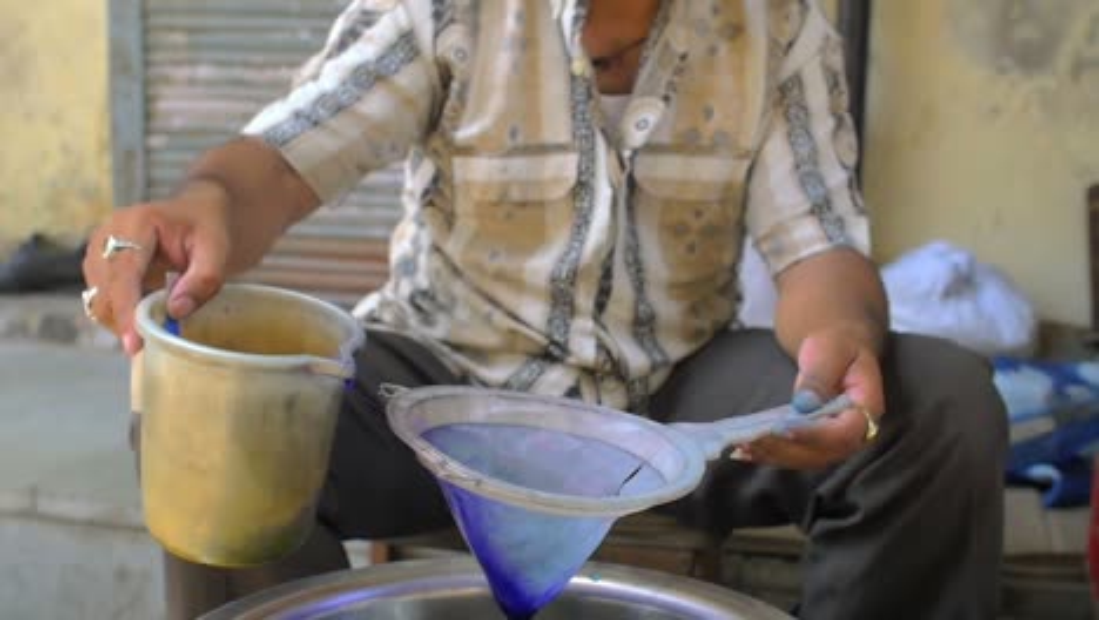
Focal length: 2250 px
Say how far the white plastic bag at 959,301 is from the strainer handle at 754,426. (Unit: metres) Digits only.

1.40

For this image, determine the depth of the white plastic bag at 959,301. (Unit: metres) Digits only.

3.15

